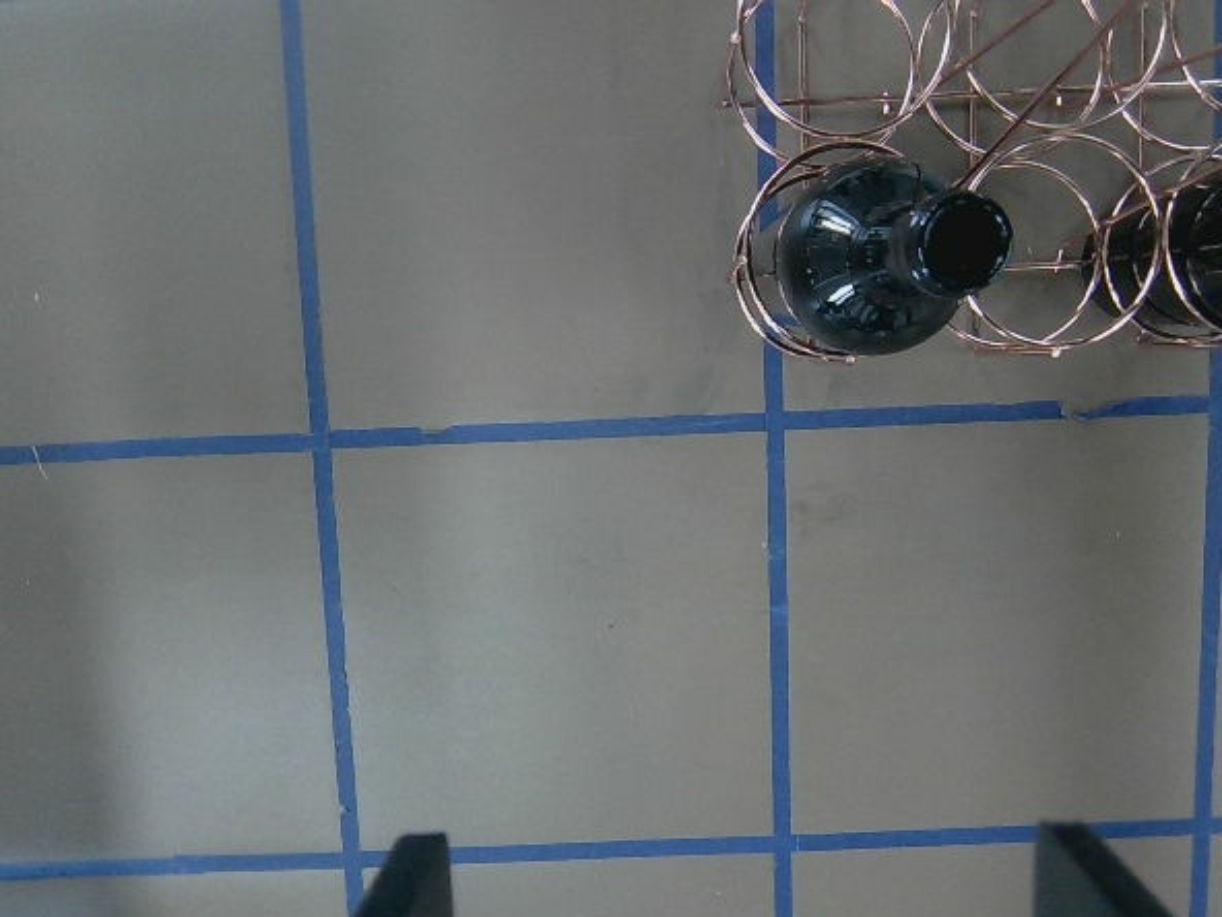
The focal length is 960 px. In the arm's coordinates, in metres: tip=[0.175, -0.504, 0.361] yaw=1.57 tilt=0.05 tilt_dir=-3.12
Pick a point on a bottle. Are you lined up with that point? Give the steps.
Bottle: at (878, 248)
Where the gripper would land: (690, 560)
Gap right in the image ≈ 0.059 m
Gap up in the image ≈ 0.127 m
Image right, in the arm's axes = (cos(yaw), sin(yaw)) = (cos(1.57), sin(1.57)) = (0.001, 1.000)
Image up, in the arm's axes = (-sin(yaw), cos(yaw)) = (-1.000, 0.001)
Move = gap right × image right + gap up × image up = 0.059 × (0.001, 1.000) + 0.127 × (-1.000, 0.001) = (-0.127, 0.059) m
New position = tip + move = (0.175, -0.504) + (-0.127, 0.059) = (0.048, -0.445) m
Distance to move = √((-0.127)² + 0.059²) = 0.140 m
Lined up (within 0.02 m)? 0.140 ≥ 0.02, so no
